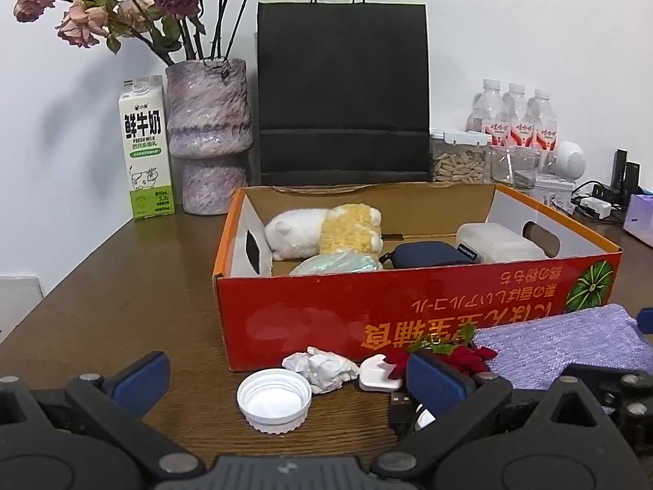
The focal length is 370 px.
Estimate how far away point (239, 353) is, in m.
0.23
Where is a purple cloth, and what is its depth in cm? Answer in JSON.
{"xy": [565, 345], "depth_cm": 17.9}
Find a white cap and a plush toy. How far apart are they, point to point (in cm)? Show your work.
White cap: at (274, 400), depth: about 19.9 cm
Plush toy: at (326, 230), depth: about 34.3 cm
Offset across the image: about 11.5 cm
Depth offset = 34.3 - 19.9 = 14.4 cm
Distance = sqrt(offset across the image^2 + depth offset^2) = sqrt(11.5^2 + 14.4^2) = 18.4 cm
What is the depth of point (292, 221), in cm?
37.8
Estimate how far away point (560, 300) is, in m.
0.23
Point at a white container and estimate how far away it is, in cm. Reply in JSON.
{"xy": [498, 242], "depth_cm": 32.1}
